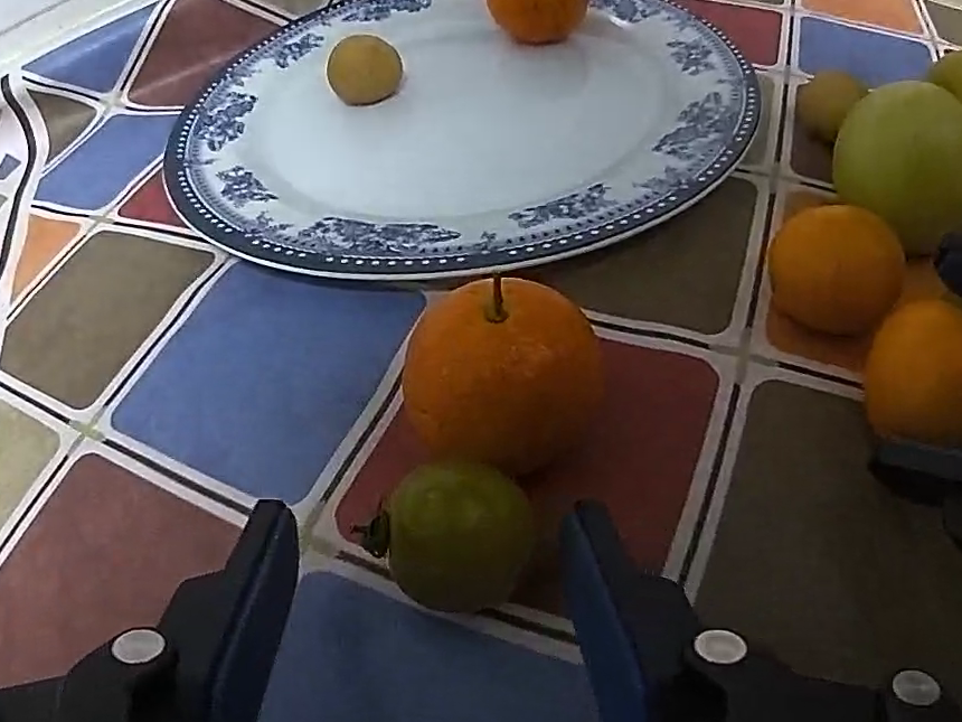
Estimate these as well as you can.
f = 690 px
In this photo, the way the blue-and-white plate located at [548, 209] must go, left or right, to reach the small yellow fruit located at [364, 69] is left.
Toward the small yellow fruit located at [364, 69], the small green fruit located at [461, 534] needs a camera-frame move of 1.2in to the left, 5.3in up and 5.2in forward.
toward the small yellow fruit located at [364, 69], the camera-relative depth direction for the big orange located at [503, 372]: farther
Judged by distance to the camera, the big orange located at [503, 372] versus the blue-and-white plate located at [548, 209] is closer.
